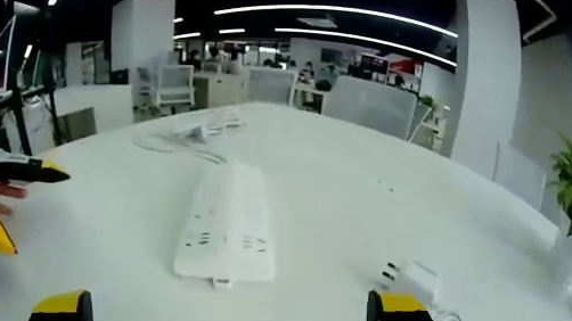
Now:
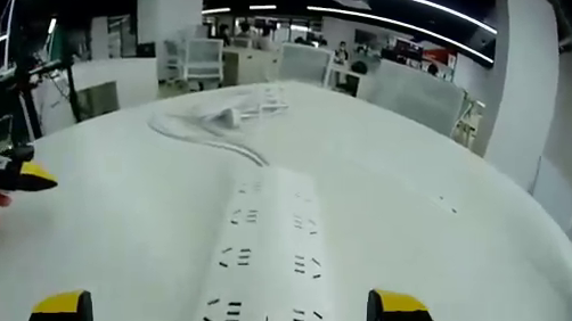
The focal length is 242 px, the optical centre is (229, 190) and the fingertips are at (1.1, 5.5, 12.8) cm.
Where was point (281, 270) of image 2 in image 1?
[236, 241]
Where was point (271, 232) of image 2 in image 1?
[228, 214]
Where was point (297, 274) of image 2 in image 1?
[248, 243]
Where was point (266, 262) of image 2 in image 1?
[223, 235]
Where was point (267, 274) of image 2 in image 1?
[224, 244]
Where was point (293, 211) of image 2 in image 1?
[247, 198]
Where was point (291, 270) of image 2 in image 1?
[243, 240]
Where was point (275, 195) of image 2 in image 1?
[232, 188]
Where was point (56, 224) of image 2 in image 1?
[59, 218]
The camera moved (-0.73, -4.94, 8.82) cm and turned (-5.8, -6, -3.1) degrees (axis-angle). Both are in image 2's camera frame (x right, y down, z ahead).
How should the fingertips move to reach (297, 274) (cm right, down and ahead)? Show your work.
Same point in image 1: (248, 243)
Lens distortion: too large to triangulate
Depth by eye ~ 15.2 cm
Right of the camera ~ 4.6 cm
Down from the camera ~ 5.7 cm
Offset = (right, down, depth) - fingertips = (4.6, 5.7, 15.2) - (1.1, 5.5, 12.8) = (3.5, 0.2, 2.4) cm
Between the fingers? no
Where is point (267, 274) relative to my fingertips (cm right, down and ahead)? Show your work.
Same point in image 1: (224, 244)
Lens distortion: too large to triangulate
Depth by eye ~ 15.1 cm
Right of the camera ~ 2.5 cm
Down from the camera ~ 5.6 cm
Offset = (right, down, depth) - fingertips = (2.5, 5.6, 15.1) - (1.1, 5.5, 12.8) = (1.4, 0.1, 2.3) cm
Between the fingers? no
